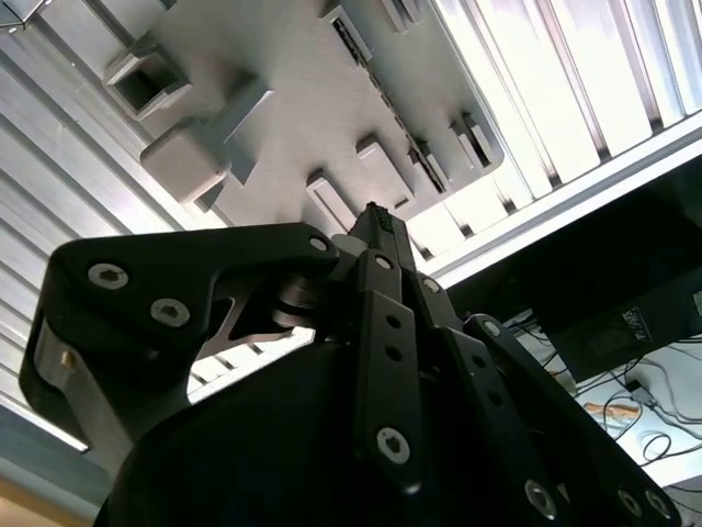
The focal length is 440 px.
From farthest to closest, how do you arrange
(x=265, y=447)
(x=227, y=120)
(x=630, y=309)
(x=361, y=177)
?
(x=630, y=309)
(x=361, y=177)
(x=227, y=120)
(x=265, y=447)

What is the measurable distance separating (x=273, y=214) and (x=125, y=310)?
0.933 ft

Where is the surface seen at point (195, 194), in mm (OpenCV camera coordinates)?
(-69, -29, 195)

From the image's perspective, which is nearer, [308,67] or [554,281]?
[308,67]

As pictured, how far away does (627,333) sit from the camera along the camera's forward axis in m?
1.058

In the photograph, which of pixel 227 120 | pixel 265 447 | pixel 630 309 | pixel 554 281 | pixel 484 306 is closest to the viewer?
pixel 265 447

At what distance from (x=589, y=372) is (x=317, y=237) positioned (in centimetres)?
124.0

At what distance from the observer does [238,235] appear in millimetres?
105

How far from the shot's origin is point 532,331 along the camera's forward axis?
1.289m

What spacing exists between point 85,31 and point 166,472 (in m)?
0.331

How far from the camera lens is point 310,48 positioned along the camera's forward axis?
0.287 meters

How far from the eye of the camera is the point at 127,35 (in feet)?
0.947

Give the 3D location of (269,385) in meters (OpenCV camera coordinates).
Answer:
(-0.014, 0.022, 0.074)

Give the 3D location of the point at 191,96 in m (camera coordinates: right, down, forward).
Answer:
(-0.111, -0.115, 0.304)

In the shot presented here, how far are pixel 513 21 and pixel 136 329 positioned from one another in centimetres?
30.6

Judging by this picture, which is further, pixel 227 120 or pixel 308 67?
pixel 308 67

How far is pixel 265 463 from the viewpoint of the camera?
62 mm

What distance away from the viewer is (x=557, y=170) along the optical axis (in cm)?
34.2

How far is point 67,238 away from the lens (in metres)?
0.373

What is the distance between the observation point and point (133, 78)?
0.278 m

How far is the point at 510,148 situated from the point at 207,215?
0.248 meters

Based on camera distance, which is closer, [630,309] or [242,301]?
[242,301]

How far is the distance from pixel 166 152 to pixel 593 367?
1.229 meters
